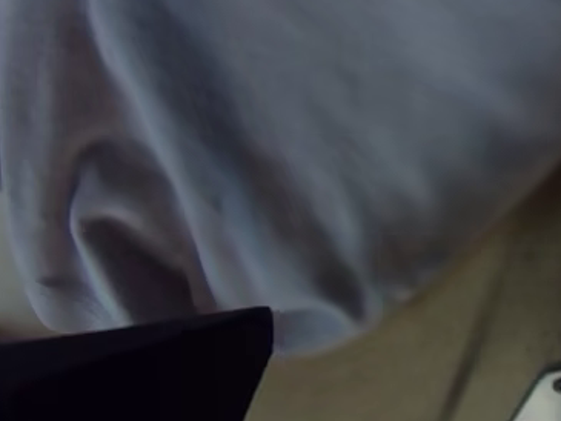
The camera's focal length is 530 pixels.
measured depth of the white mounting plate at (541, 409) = 158 millimeters.
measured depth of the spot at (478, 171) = 97 millimeters.
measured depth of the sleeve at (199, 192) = 126 millimeters.
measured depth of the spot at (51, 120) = 123 millimeters.
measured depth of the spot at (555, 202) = 104 millimeters.
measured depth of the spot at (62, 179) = 131 millimeters.
